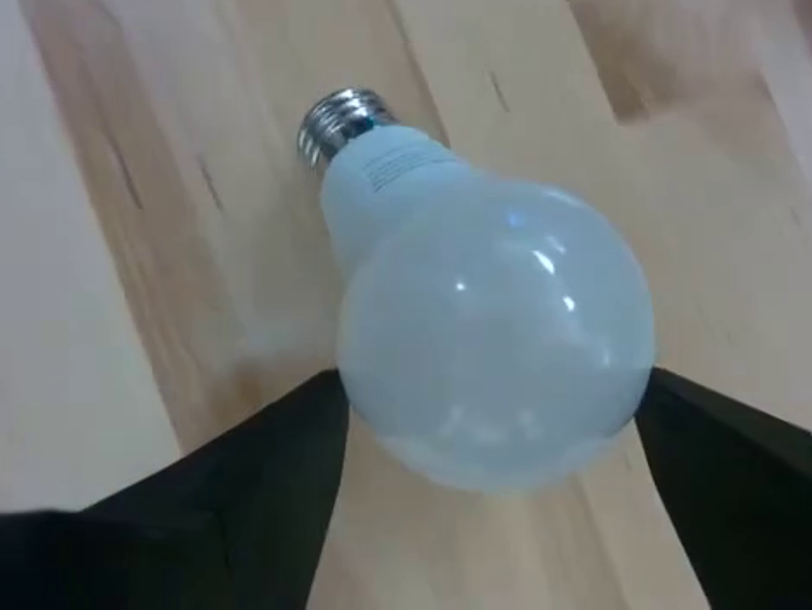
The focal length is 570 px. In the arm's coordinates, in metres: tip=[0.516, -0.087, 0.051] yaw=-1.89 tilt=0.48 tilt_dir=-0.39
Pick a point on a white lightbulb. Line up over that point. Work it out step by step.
White lightbulb: at (491, 334)
Going straight down, the gripper lands at: (508, 394)
Offset right in the picture ≈ -0.005 m
Offset up in the picture ≈ 0.010 m
Picture right, in the arm's axes = (cos(yaw), sin(yaw)) = (cos(-1.89), sin(-1.89)) = (-0.314, -0.949)
Picture up, in the arm's axes = (-sin(yaw), cos(yaw)) = (0.949, -0.314)
Move = offset right × picture right + offset up × picture up = -0.005 × (-0.314, -0.949) + 0.010 × (0.949, -0.314) = (0.011, 0.002) m
New position = tip + move = (0.516, -0.087) + (0.011, 0.002) = (0.527, -0.085) m
Length of the move = √(0.011² + 0.002²) = 0.011 m
Lined up to begin with (within 0.02 m)? 0.011 < 0.02, so yes
